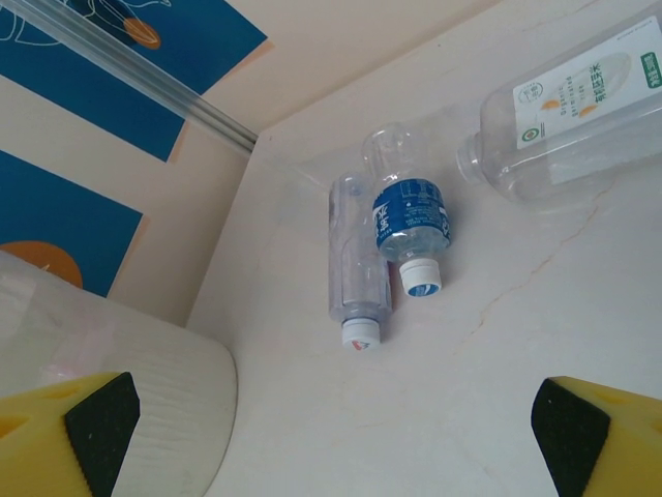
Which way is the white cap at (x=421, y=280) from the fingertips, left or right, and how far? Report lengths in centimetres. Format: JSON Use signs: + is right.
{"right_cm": 6.8}

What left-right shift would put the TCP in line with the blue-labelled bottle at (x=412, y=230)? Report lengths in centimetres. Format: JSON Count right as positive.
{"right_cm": 6.2}

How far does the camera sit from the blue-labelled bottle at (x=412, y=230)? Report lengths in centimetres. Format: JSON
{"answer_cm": 32.3}

